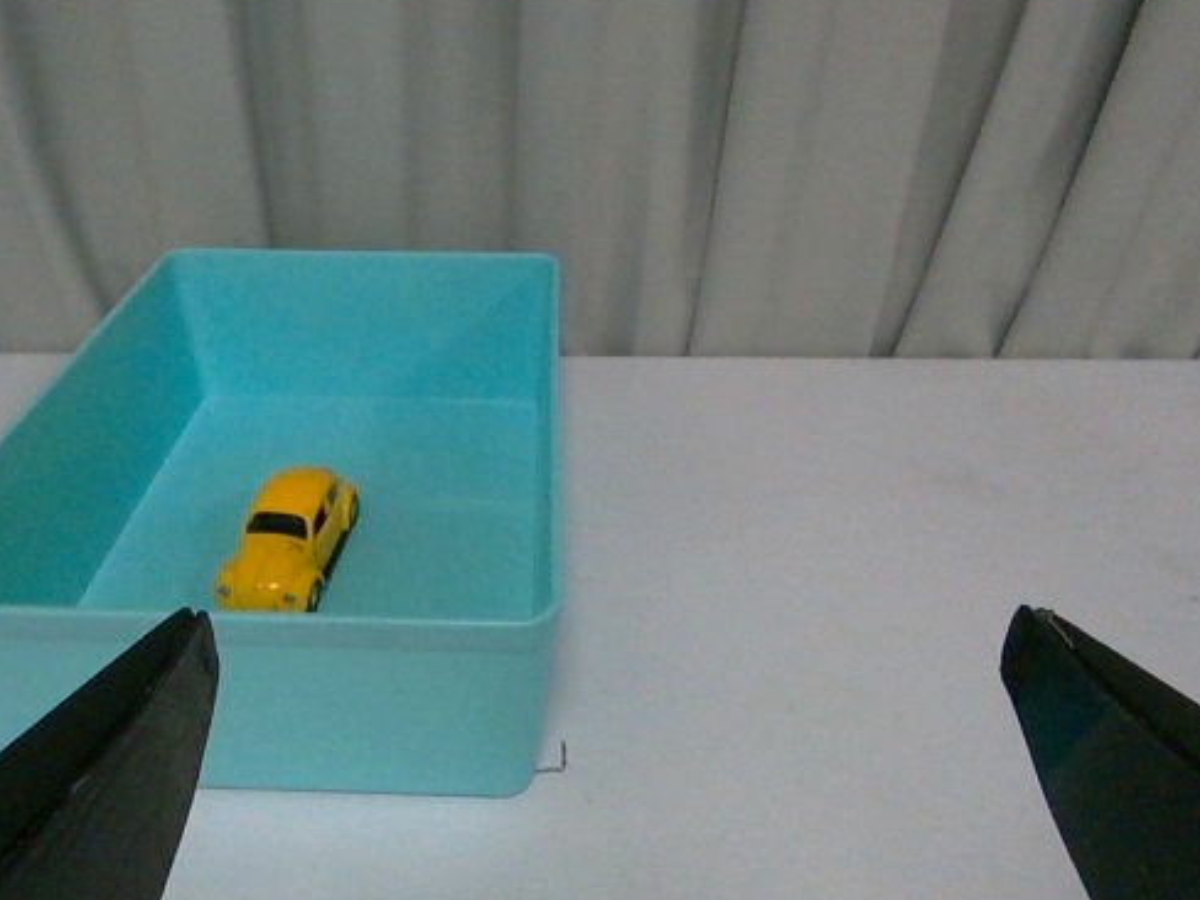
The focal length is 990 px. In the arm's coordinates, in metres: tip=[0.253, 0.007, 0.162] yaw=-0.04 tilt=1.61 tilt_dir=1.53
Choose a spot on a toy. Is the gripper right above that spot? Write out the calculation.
Toy: pixel (288, 537)
Spot straight below the gripper: below the image
Error right in the image ≈ -0.104 m
Error up in the image ≈ 0.289 m
Image right, in the arm's axes = (cos(yaw), sin(yaw)) = (cos(-0.04), sin(-0.04)) = (0.999, -0.040)
Image up, in the arm's axes = (-sin(yaw), cos(yaw)) = (0.040, 0.999)
Move = error right · image right + error up · image up = -0.104 · (0.999, -0.040) + 0.289 · (0.040, 0.999) = (-0.092, 0.293) m
Goal = tip + move = (0.253, 0.007) + (-0.092, 0.293) = (0.161, 0.300) m
Length of the move = √((-0.092)² + 0.293²) = 0.307 m
Lined up (within 0.02 m)? 0.307 ≥ 0.02, so no
